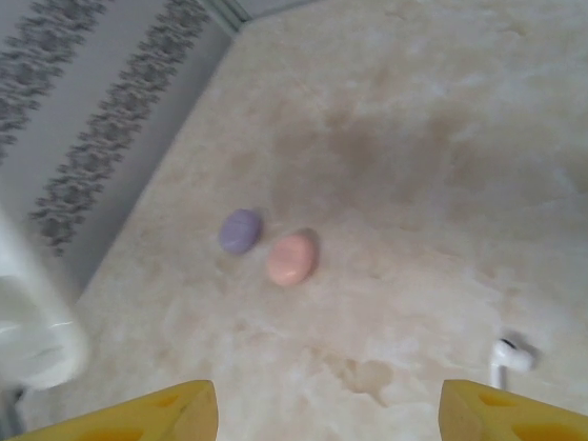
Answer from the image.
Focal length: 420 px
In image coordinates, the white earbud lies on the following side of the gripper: right.
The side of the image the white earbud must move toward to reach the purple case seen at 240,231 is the left.
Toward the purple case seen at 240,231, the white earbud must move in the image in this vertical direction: up.
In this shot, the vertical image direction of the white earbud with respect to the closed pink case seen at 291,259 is down.
